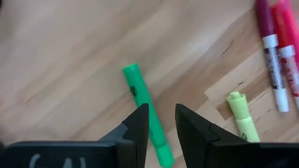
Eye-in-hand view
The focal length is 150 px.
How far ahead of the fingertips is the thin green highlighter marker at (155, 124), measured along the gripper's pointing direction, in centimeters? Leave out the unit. 5.0
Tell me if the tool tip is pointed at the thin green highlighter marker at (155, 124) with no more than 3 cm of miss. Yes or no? No
